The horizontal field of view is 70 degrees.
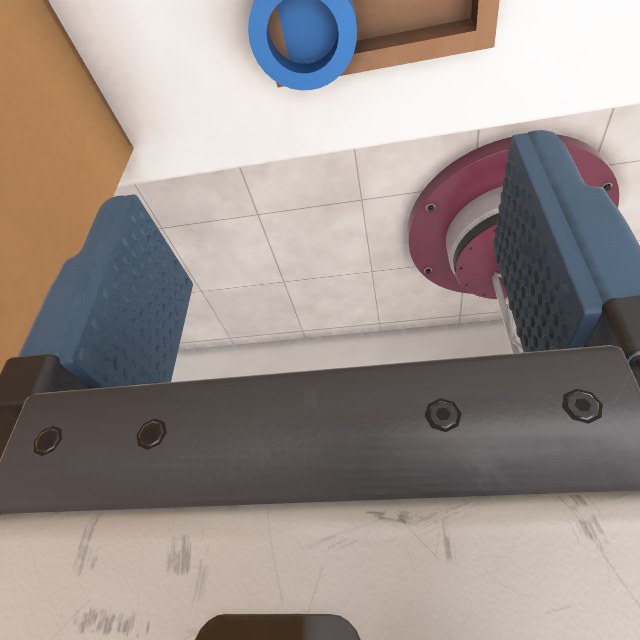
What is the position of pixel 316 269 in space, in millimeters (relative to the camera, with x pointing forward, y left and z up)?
(1501, 12, 167)

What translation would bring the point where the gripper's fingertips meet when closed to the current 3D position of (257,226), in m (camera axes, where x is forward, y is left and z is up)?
(1.223, 0.187, 0.250)

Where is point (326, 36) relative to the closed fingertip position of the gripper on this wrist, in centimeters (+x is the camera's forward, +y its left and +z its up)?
(10.8, -0.2, 12.0)

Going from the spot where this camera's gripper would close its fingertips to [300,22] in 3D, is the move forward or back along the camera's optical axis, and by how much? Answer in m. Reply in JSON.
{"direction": "forward", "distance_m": 0.103}

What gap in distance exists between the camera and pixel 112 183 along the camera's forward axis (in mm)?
282

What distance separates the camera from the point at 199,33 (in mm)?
252

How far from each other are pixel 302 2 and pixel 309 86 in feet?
0.12

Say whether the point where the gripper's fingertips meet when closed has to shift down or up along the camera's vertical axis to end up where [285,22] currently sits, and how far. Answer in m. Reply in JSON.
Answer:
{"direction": "up", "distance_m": 0.124}

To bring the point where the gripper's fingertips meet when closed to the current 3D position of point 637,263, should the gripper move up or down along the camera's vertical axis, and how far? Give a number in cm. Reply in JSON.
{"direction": "down", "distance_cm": 1.8}

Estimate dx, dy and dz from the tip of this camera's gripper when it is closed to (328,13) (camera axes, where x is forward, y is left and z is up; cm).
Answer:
(10.0, -0.3, 12.6)

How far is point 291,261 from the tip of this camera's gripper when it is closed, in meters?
1.36

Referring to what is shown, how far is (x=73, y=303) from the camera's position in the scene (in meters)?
0.10

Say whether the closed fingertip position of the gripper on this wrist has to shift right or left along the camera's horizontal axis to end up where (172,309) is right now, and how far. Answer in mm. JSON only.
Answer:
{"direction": "left", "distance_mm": 45}

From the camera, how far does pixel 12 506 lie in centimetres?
6.7

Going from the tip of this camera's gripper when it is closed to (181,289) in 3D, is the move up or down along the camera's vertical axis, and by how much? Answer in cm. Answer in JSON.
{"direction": "down", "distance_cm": 1.8}

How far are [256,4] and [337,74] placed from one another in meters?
0.05

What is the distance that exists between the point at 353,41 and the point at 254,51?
5.1cm

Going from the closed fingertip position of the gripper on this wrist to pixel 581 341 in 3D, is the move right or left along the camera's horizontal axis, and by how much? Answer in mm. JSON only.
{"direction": "right", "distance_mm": 46}

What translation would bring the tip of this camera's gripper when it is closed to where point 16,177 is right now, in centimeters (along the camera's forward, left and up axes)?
(7.9, 14.0, 3.7)

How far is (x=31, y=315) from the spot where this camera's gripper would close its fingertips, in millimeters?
157
